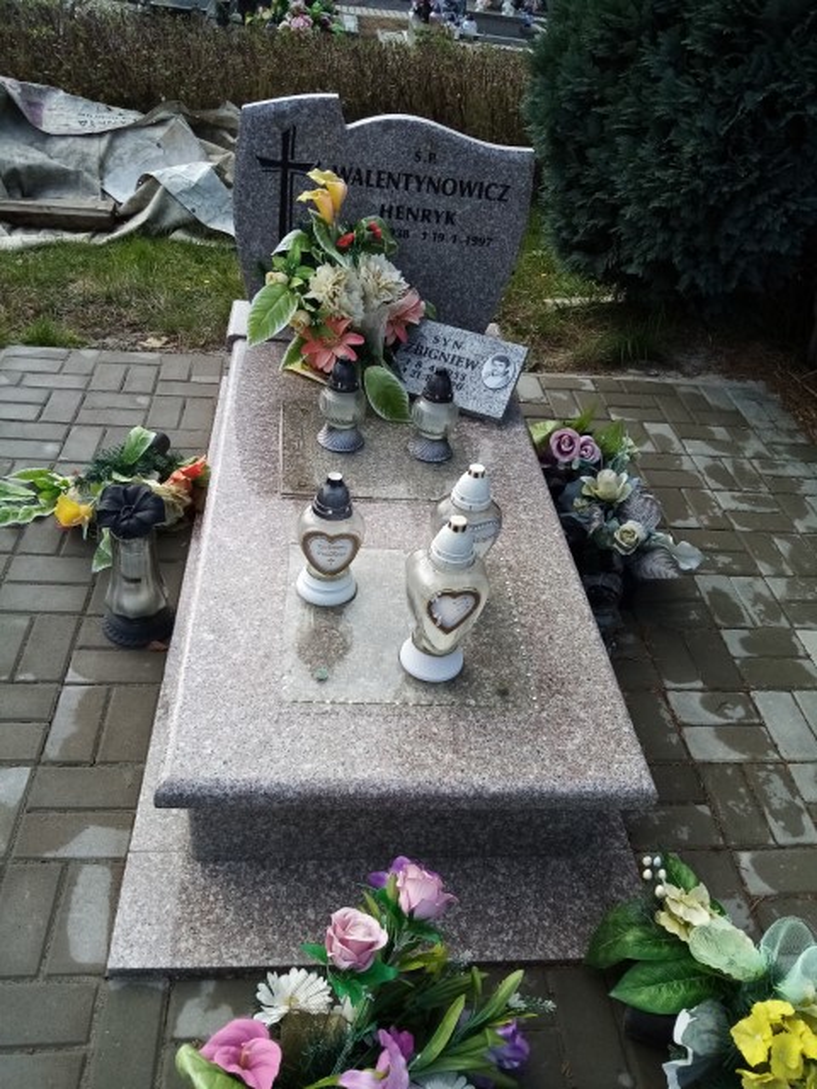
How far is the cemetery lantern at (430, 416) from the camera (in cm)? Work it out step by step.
Opposite edges: (437, 369), (430, 463)
Real size ≈ 23.1 cm
Size in pixels = sqrt((437 - 430)^2 + (463 - 369)^2) = 94 px
Focal length ≈ 820 px
Distance = focal length * real size / size in pixels = 820 * 23.1 / 94 = 201.5 cm
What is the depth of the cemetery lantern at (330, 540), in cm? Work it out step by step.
Opposite edges: (332, 472), (328, 608)
Real size ≈ 26.2 cm
Size in pixels = sqrt((332 - 328)^2 + (608 - 472)^2) = 136 px
Distance = focal length * real size / size in pixels = 820 * 26.2 / 136 = 158.0 cm
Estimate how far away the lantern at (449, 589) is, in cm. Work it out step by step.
Opposite edges: (452, 515), (442, 683)
Real size ≈ 29.3 cm
Size in pixels = sqrt((452 - 442)^2 + (683 - 515)^2) = 168 px
Distance = focal length * real size / size in pixels = 820 * 29.3 / 168 = 143.0 cm
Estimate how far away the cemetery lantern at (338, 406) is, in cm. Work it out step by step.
Opposite edges: (343, 358), (339, 454)
Real size ≈ 23.2 cm
Size in pixels = sqrt((343 - 339)^2 + (454 - 358)^2) = 96 px
Distance = focal length * real size / size in pixels = 820 * 23.2 / 96 = 198.2 cm
